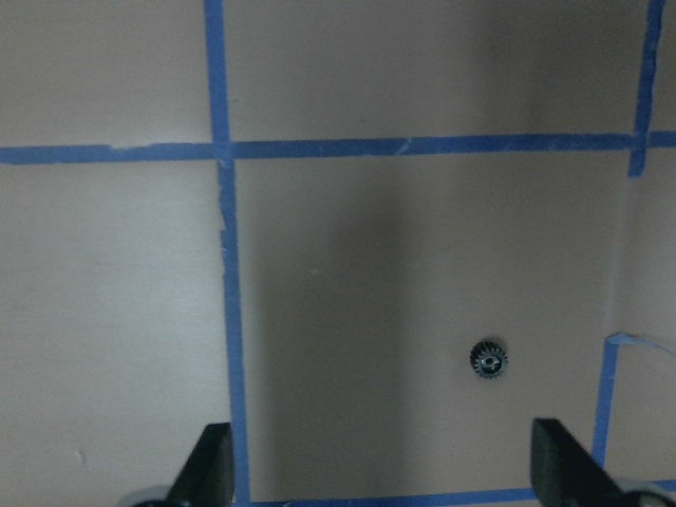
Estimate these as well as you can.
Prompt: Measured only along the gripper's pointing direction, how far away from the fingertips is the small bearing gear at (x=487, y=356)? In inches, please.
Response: 6in

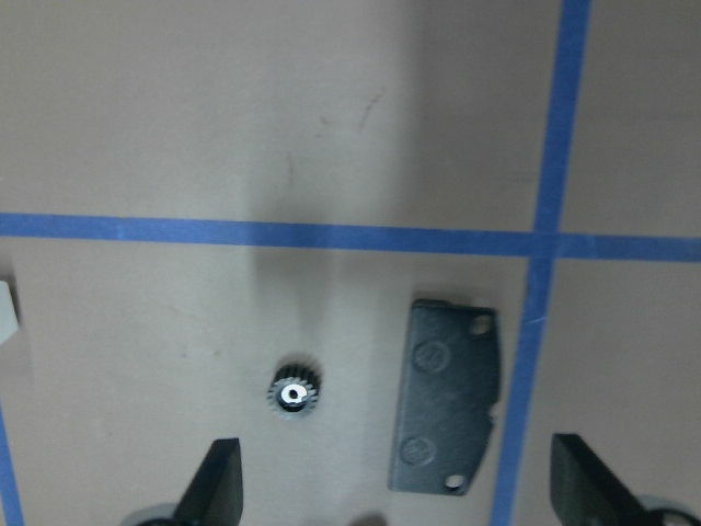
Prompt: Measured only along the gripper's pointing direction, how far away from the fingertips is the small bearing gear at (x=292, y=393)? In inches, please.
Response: 2in

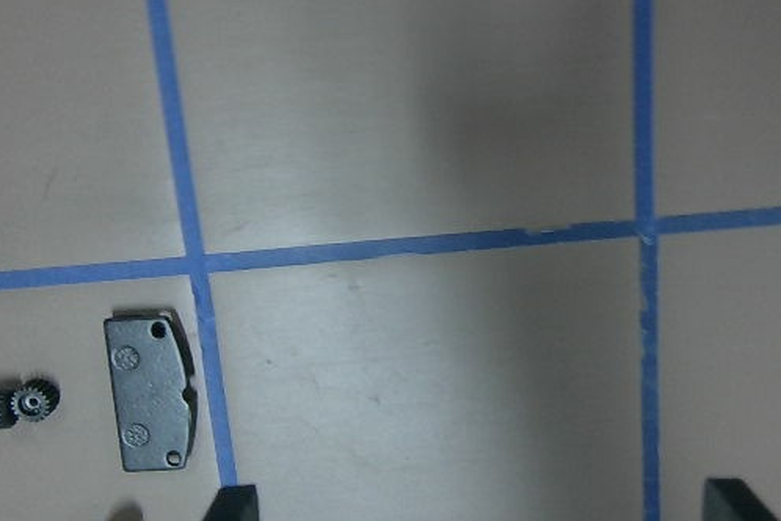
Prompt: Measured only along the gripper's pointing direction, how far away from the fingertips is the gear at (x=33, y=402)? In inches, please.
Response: 9in

